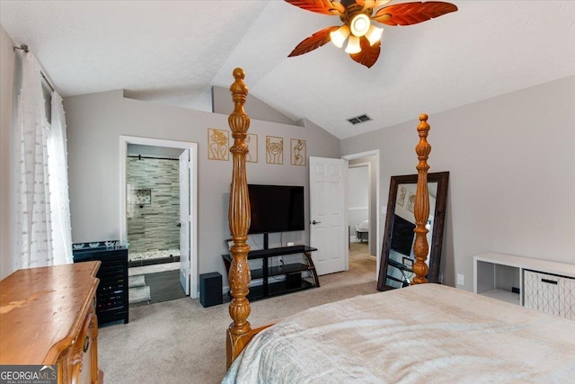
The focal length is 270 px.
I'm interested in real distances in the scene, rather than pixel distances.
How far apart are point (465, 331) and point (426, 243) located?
3.60 feet

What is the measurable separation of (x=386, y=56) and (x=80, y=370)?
3545 millimetres

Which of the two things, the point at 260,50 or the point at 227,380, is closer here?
the point at 227,380

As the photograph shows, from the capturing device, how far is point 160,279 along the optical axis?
468 centimetres

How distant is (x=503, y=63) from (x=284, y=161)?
3020 millimetres

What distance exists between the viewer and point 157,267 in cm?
546

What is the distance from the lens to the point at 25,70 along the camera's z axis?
194cm

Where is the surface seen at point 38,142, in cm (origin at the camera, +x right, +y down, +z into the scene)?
(-186, -37, 204)

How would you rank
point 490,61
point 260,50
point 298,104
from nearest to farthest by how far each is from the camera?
point 490,61, point 260,50, point 298,104

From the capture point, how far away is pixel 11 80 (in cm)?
189

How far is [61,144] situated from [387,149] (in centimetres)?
419

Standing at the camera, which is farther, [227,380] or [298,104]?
[298,104]

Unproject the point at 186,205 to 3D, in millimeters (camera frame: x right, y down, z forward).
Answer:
(-1533, 204, 4129)

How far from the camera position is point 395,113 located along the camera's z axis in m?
3.96

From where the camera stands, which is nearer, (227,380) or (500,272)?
(227,380)

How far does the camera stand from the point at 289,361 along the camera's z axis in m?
1.14

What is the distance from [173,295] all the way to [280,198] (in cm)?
210

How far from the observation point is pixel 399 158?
4180 mm

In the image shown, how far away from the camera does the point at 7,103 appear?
1841mm

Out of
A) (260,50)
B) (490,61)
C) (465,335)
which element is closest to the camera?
(465,335)

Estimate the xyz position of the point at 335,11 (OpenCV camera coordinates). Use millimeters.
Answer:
(327, -1227, 1850)

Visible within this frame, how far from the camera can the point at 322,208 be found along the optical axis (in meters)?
4.88

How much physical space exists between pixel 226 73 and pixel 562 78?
3.67 meters
